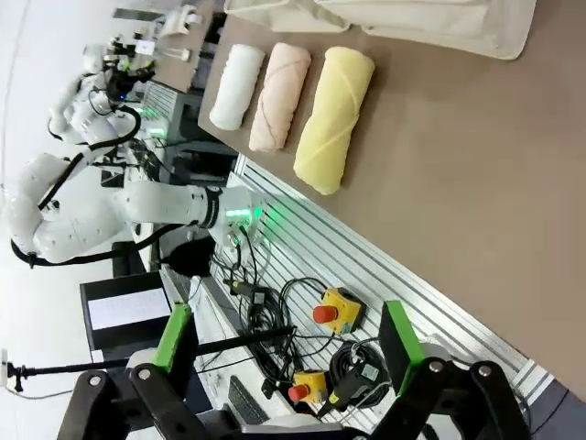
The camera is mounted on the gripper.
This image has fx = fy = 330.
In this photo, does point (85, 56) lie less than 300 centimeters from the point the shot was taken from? yep
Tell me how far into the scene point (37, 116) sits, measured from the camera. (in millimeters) about 3009 millimeters
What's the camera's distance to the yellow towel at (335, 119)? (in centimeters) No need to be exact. about 46 centimeters
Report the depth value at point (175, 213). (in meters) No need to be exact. about 0.88 meters
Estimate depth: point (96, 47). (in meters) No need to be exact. about 1.36 meters
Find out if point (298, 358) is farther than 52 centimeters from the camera yep
